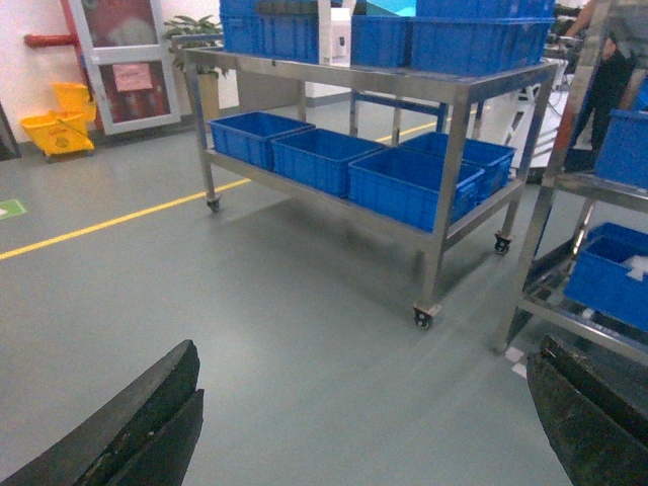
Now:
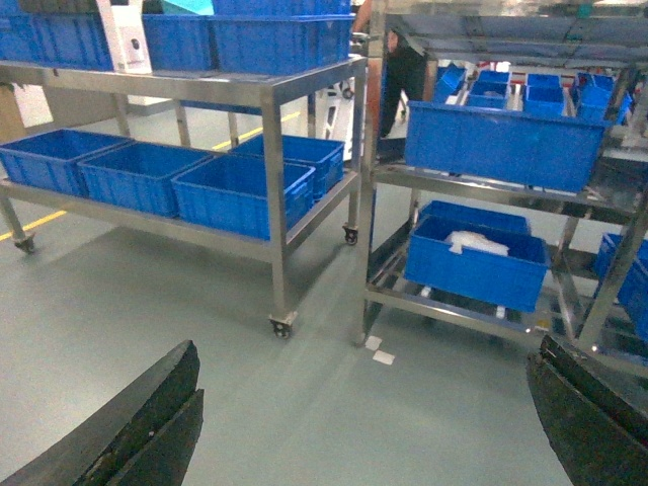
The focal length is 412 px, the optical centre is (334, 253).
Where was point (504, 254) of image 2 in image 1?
out of view
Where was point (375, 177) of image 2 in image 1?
[558, 185]
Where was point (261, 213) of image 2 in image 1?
[428, 205]
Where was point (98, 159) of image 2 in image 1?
[287, 139]
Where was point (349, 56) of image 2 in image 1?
[542, 60]
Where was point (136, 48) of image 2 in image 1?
[341, 44]
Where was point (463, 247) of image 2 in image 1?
[644, 274]
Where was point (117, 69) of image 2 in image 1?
[322, 62]
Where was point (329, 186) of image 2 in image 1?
[492, 191]
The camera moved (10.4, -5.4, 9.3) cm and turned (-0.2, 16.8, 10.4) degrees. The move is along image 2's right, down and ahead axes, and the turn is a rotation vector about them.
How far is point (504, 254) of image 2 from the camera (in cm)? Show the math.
Match in image 1: out of view, so can't triangulate
Depth: about 126.1 cm
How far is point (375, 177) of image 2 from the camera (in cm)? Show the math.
Match in image 1: (558, 185)
Lens distortion: small
Without the rotation = (558, 185) rotated by (0.2, -16.8, -10.4) degrees = (406, 165)
Disparity in x = 406 - 375 = 31 px
Pixels from centre = 406 - 334 = 72 px
Depth = (focal length * move right - pixels from centre * move ahead) / disparity = (412 * 10.4 - 72 * 9.3) / 31 = (4284.8 - 669.6) / 31 = 3615.2 / 31 = 116.6 cm
